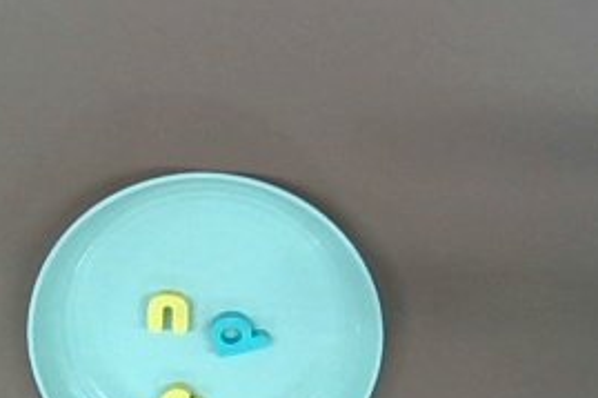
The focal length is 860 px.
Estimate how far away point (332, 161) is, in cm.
47.6
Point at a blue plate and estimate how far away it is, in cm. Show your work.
Pixel: (276, 361)
Endpoints: (30, 334), (381, 334)
Apparent size = 381 - 30 = 351 px
Physical size: about 19.6 cm
Distance from the camera = focal length * physical size / apparent size = 860 * 19.6 / 351 = 48.0 cm
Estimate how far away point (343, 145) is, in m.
0.473
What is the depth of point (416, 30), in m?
0.456
